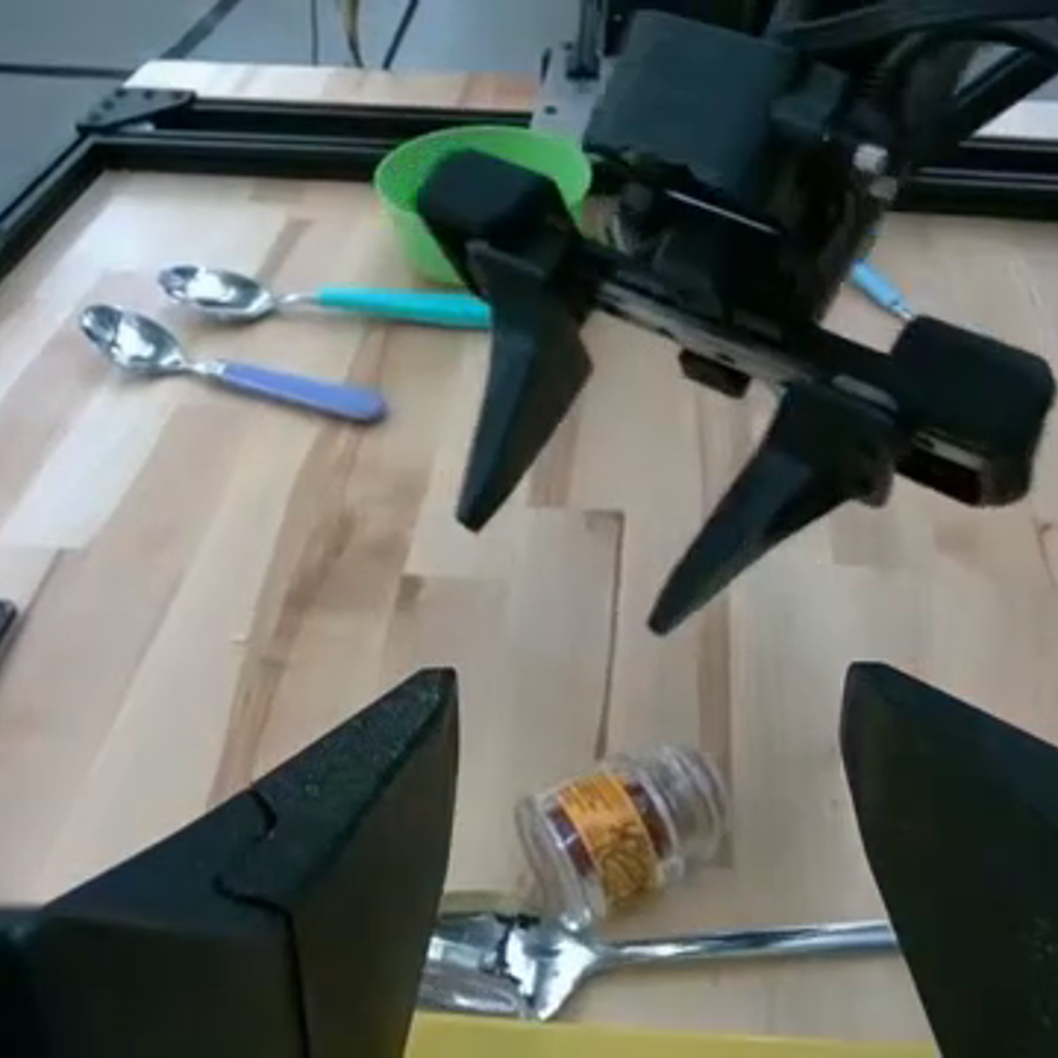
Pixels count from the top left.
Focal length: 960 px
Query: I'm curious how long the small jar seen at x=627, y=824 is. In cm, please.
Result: 6.7
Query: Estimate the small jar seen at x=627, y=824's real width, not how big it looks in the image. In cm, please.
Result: 4.0
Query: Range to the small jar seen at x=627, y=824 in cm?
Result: 27.5
